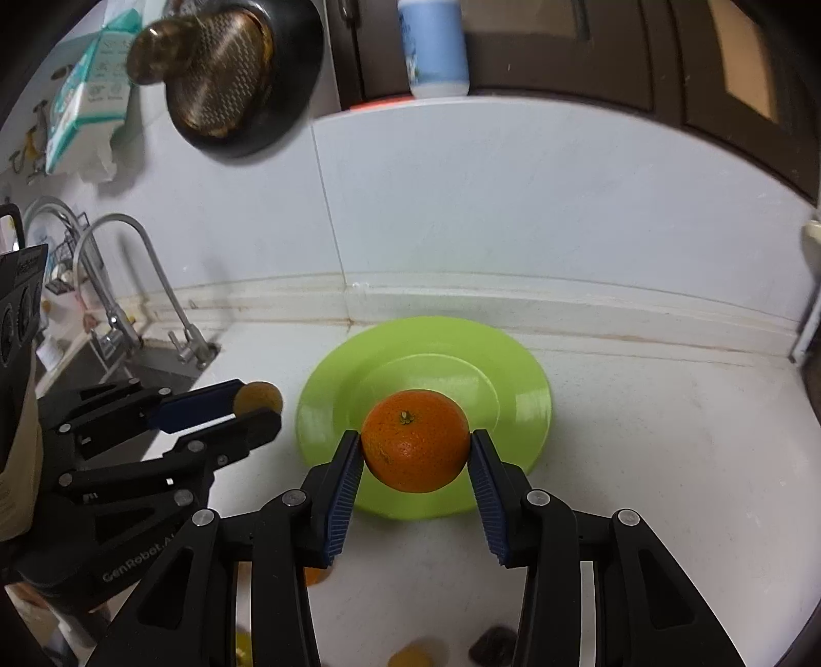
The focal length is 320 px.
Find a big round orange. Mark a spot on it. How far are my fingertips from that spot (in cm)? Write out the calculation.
Where the fingertips would meet: at (417, 440), depth ≈ 12.9 cm
Big round orange: at (414, 434), depth ≈ 10.5 cm
Ahead = object depth - fingertip depth = 10.5 - 12.9 = -2.4 cm
Right of the fingertips ≈ -0.1 cm
Down from the fingertips ≈ -0.9 cm
Total distance = √(ahead² + right² + down²) = √((-2.4)² + (-0.1)² + (-0.9)²) = 2.6 cm
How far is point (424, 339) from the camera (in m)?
0.328
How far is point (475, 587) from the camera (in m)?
0.158
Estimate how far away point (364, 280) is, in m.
0.365
